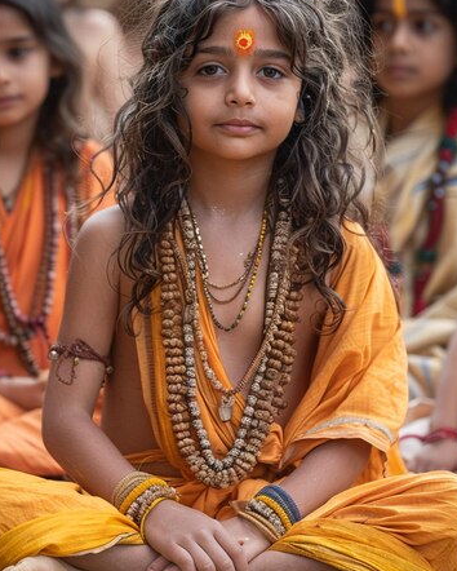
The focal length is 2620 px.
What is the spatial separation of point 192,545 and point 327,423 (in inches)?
22.2

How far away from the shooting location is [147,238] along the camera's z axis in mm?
5897

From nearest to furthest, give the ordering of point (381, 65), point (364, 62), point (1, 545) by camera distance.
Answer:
1. point (1, 545)
2. point (364, 62)
3. point (381, 65)

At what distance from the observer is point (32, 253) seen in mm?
7983

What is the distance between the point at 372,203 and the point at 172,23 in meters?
1.02

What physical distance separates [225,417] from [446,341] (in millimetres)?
2520

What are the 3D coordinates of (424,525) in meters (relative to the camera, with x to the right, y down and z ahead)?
(0.41, 0.50, 5.53)

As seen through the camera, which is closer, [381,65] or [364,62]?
[364,62]

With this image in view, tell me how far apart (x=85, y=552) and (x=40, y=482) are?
309 mm

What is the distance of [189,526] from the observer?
5.46 meters

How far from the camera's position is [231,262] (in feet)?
19.8

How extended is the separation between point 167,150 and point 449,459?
4.65ft

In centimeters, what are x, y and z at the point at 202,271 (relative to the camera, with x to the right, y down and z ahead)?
(-6, -3, 598)

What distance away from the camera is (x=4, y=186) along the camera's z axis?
8078mm

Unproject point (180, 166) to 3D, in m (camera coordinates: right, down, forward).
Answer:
(-0.11, -0.27, 6.00)

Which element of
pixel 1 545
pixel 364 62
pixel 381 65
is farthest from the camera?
pixel 381 65

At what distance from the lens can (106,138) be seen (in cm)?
652

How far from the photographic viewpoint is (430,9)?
9.17 meters

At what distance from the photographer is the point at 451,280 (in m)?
8.66

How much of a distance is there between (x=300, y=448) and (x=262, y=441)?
0.28 ft

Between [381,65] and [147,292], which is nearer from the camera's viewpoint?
[147,292]

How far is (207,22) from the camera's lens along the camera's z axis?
5.77 metres
